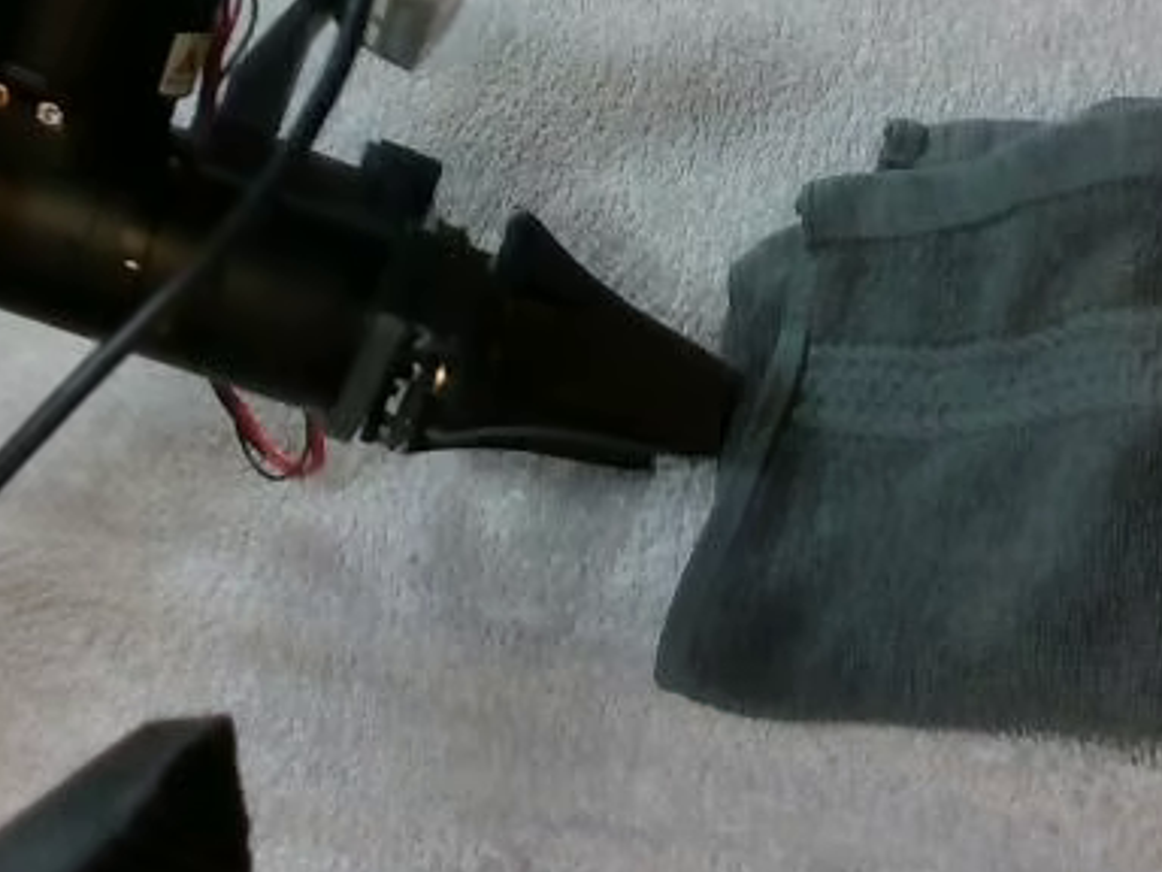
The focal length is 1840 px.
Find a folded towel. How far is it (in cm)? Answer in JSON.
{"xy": [1057, 458], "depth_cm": 42.7}
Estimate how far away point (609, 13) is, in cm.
57.9
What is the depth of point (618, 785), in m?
0.471
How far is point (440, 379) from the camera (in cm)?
43.0
